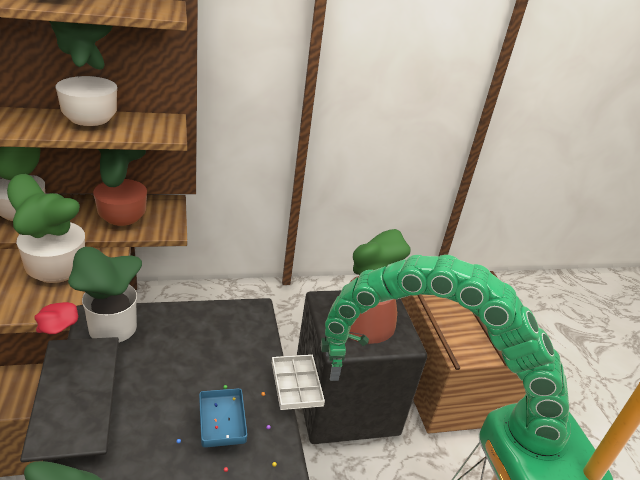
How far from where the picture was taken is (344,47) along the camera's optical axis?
9.266ft

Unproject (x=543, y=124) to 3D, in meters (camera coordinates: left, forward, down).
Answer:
(-1.295, 3.328, -0.669)

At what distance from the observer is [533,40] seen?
3.009 metres

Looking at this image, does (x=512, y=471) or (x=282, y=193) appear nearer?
(x=512, y=471)

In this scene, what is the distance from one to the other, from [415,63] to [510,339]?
183.7 centimetres

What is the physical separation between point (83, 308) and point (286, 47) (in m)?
1.525

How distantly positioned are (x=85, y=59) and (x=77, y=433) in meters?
1.392

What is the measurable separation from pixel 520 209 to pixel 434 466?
1.791 meters

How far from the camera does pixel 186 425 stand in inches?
68.92

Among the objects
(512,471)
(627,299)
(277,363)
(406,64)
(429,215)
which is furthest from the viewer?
(627,299)

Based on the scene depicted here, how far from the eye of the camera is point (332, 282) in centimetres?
361.0

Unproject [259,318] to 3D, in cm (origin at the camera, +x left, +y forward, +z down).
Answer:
(23.0, 218.0, 29.8)

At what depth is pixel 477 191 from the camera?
3.514 metres

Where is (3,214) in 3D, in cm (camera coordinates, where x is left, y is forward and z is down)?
(140.9, 255.7, -11.4)

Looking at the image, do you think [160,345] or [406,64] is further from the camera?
[406,64]

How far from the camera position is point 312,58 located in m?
2.736

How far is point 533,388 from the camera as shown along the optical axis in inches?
61.90

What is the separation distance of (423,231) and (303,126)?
1.131 meters

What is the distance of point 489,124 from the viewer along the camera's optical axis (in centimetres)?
325.3

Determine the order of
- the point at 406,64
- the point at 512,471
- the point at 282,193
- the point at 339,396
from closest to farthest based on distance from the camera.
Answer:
the point at 512,471
the point at 339,396
the point at 406,64
the point at 282,193

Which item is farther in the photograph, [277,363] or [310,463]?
[310,463]

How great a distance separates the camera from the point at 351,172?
10.665ft

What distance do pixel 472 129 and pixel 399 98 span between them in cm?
50.2
